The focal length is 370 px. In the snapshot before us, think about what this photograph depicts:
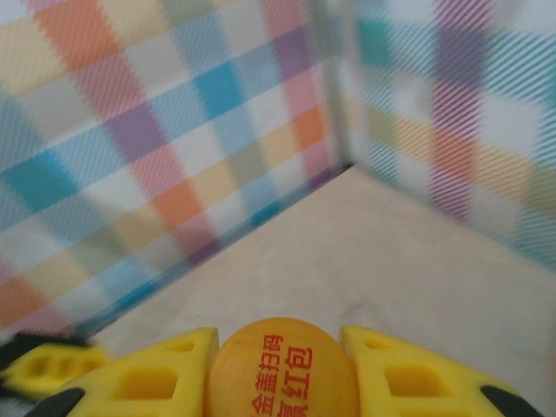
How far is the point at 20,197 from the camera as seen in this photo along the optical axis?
1.962 feet

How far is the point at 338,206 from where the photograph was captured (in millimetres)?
816

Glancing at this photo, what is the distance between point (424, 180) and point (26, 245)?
758mm

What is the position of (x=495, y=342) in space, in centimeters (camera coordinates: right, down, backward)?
(30.8, 19.0, -52.4)

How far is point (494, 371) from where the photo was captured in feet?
1.63

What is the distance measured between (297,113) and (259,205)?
23.0cm

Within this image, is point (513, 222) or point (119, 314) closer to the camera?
point (513, 222)

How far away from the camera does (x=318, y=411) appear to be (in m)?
0.06

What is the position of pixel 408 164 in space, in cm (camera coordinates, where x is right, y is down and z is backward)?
(27.1, -9.3, -77.7)

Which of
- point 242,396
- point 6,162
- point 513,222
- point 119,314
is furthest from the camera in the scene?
point 119,314

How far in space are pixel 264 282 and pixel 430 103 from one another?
439 millimetres

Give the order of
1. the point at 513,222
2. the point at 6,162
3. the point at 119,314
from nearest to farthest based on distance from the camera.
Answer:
1. the point at 6,162
2. the point at 513,222
3. the point at 119,314

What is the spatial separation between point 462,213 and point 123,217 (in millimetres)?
654

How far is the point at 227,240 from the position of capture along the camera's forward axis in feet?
2.90

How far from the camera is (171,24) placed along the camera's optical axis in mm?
605

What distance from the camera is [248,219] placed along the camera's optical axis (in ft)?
2.93

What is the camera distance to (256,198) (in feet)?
2.87

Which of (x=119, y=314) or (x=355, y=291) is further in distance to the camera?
(x=119, y=314)

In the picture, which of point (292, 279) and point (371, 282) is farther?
point (292, 279)

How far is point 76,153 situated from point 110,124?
7.4 centimetres

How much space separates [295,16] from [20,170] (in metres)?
0.56

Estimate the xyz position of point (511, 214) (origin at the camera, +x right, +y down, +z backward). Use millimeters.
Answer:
(390, 10, -622)

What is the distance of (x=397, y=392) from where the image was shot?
0.07m
